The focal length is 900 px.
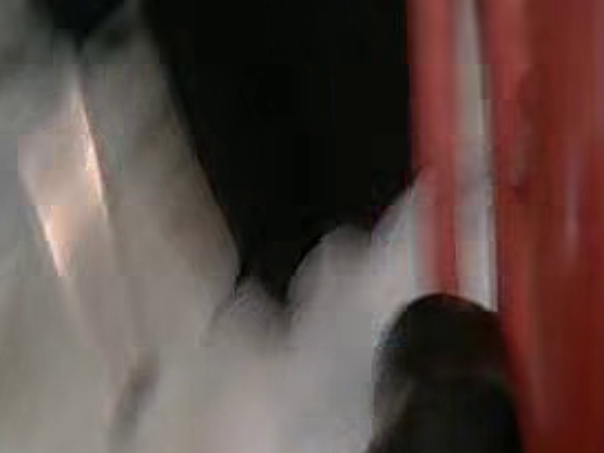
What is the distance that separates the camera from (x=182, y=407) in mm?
909

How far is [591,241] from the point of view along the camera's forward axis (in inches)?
2.13

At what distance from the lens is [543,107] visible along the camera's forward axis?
5.6cm

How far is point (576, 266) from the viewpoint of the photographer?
0.179 feet

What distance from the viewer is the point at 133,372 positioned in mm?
948

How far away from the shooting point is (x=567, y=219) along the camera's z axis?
0.06 m

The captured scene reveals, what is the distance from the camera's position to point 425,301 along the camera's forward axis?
0.08 m

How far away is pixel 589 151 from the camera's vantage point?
54 millimetres
